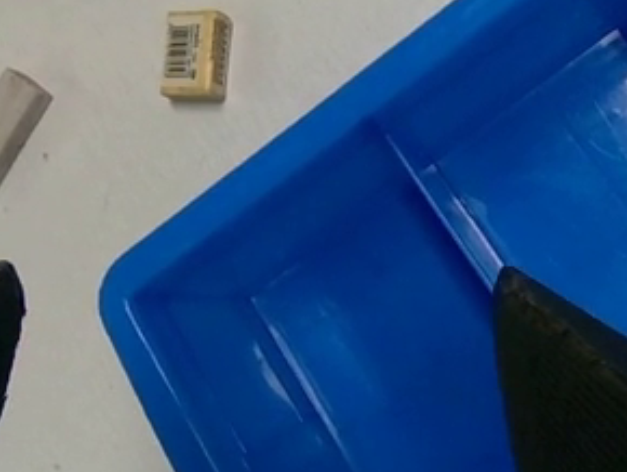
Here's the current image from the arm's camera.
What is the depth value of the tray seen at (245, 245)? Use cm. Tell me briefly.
I'd say 25.0 cm.
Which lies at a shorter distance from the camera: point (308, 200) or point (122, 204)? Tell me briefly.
Point (308, 200) is nearer.
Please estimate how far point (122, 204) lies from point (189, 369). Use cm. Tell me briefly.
Roughly 11.4 cm in a straight line.
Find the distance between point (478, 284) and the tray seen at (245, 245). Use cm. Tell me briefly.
I get 8.0 cm.
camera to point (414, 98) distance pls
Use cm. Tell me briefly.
Depth: 21.9 cm.
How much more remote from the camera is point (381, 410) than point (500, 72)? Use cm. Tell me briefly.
Around 4.5 cm deeper.
